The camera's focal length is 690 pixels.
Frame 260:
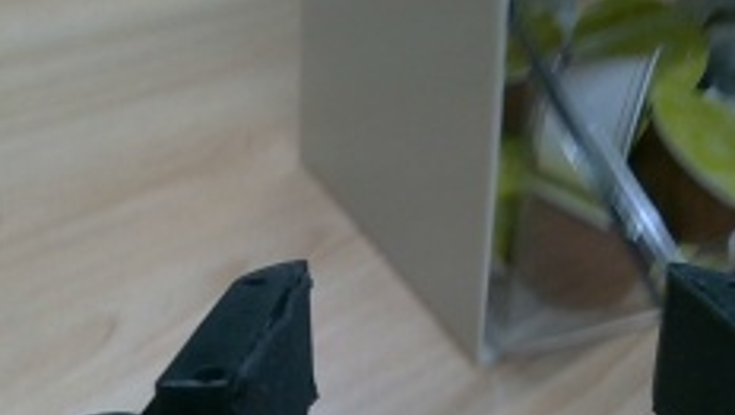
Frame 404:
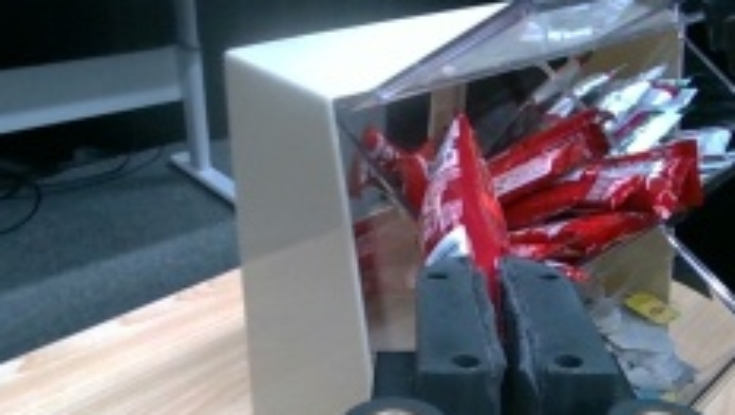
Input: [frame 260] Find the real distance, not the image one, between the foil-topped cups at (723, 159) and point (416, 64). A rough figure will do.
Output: Looks like 4 inches.
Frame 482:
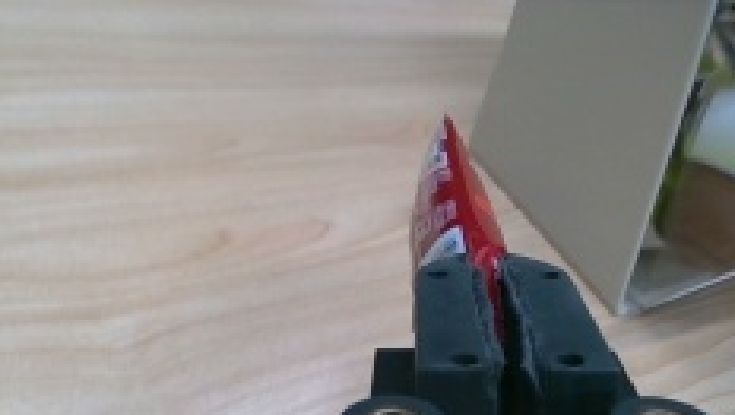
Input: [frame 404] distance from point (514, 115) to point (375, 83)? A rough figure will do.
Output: My estimate is 4 inches.
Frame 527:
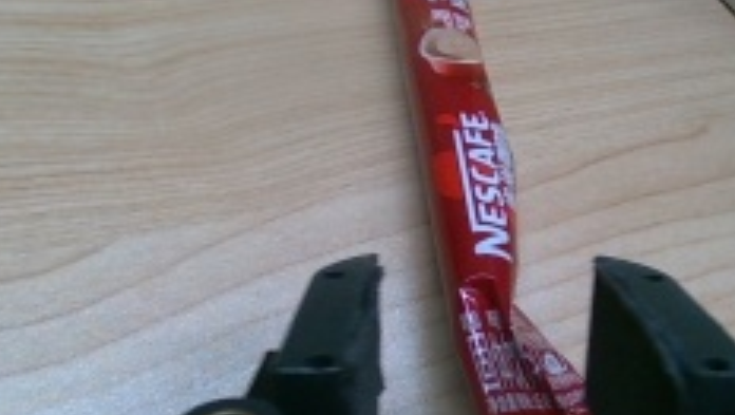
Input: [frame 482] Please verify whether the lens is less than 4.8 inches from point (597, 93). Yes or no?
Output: no
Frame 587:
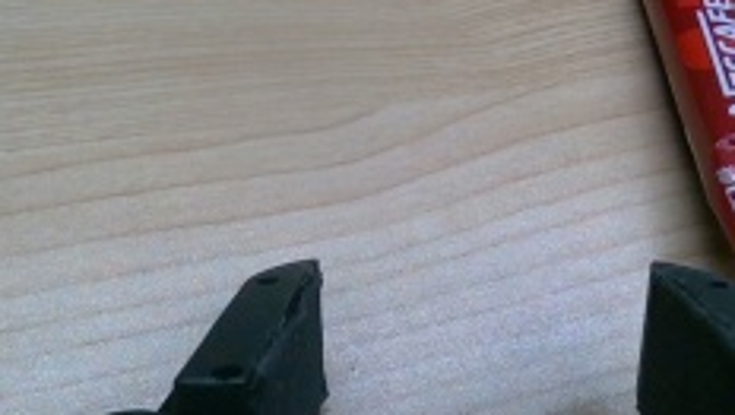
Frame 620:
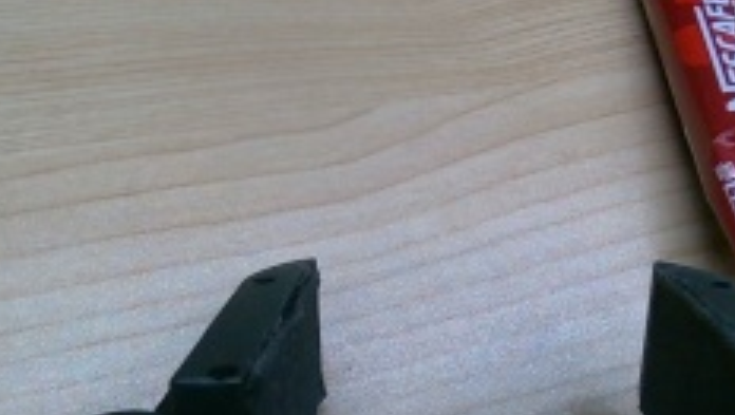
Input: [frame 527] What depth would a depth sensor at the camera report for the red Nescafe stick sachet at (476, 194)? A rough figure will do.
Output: It's 5 inches away.
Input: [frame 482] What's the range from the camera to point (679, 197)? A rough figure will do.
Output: 10 inches, roughly.
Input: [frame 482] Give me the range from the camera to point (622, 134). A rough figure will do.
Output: I'd estimate 11 inches.
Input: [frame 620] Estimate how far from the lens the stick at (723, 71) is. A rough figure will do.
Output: It's roughly 5 inches from the lens.
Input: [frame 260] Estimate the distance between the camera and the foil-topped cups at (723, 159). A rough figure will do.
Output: It's roughly 8 inches from the lens.
